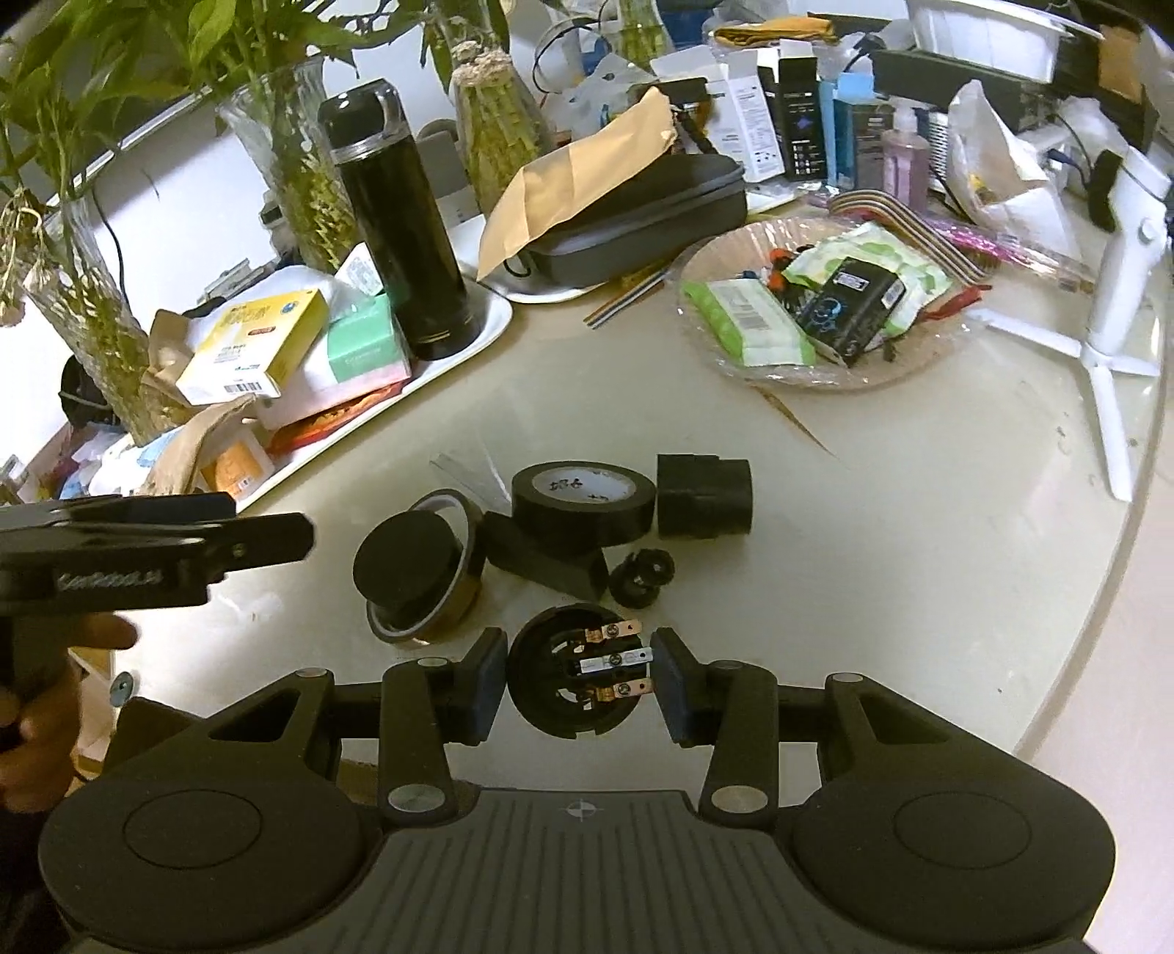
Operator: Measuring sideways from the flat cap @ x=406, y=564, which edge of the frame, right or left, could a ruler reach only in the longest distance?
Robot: right
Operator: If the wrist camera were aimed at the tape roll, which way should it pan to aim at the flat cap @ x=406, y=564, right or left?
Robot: left
